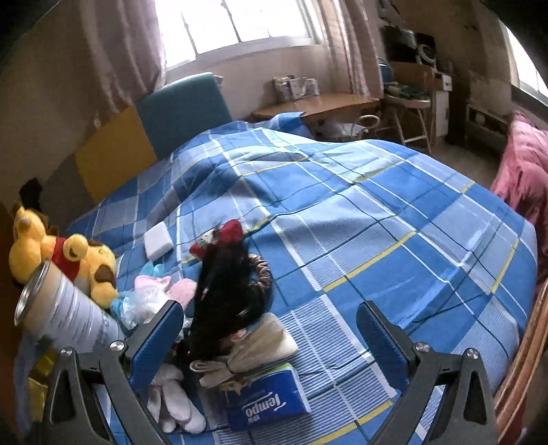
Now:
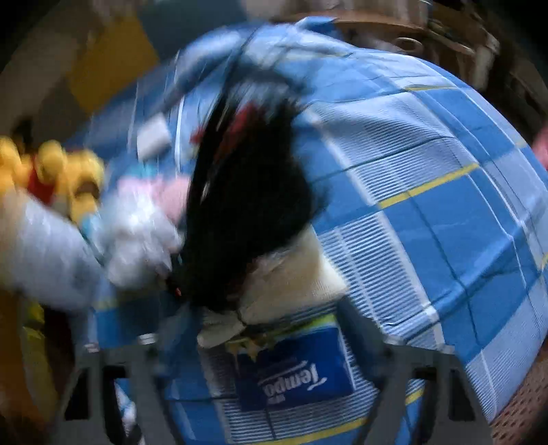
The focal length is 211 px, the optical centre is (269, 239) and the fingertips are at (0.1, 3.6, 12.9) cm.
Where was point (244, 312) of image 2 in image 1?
[231, 363]
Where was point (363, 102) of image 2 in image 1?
[316, 206]
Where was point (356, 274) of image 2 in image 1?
[307, 338]
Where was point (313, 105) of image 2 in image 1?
[275, 219]
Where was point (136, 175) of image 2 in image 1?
[148, 274]
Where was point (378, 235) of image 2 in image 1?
[322, 311]
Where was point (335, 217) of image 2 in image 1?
[291, 303]
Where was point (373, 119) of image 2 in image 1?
[320, 223]
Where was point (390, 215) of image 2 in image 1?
[331, 295]
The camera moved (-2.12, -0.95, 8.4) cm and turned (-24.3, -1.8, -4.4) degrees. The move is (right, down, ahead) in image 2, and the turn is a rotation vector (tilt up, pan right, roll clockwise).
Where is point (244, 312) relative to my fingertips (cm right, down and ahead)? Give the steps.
In image 1: (231, 363)
Lens distortion: too large to triangulate
Estimated depth: about 10.8 cm
Right of the camera: about -1.4 cm
Down from the camera: about 3.9 cm
Offset = (right, down, depth) - fingertips = (-1.4, 3.9, 10.8) - (0.1, 3.6, 12.9) = (-1.5, 0.3, -2.1) cm
Would closing now pinch that exact spot? yes
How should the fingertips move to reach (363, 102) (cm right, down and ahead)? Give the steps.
In image 1: (316, 206)
Lens distortion: too large to triangulate
Estimated depth: about 20.5 cm
Right of the camera: about 11.9 cm
Down from the camera: about -17.2 cm
Offset = (right, down, depth) - fingertips = (11.9, -17.2, 20.5) - (0.1, 3.6, 12.9) = (11.8, -20.8, 7.6) cm
Would closing now pinch that exact spot? no
